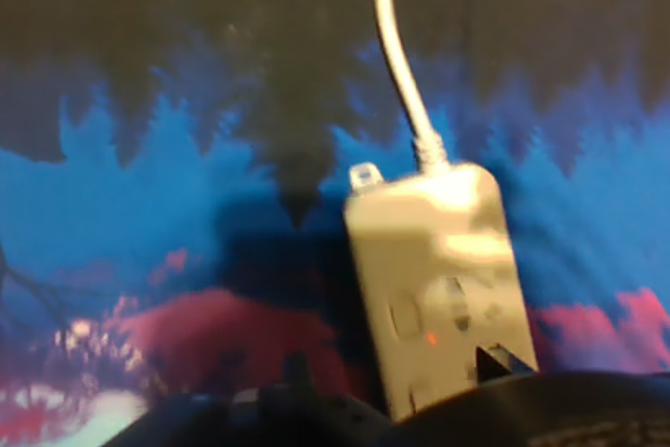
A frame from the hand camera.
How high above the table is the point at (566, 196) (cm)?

Approx. 0.0cm

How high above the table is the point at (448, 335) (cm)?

Approx. 3.1cm

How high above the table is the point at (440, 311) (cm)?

Approx. 3.0cm

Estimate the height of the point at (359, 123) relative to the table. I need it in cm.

Approx. 0.0cm

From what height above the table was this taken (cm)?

Approx. 36.3cm

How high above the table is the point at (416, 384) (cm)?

Approx. 3.0cm

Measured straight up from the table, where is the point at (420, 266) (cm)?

Approx. 2.8cm

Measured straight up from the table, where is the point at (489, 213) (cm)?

Approx. 2.8cm

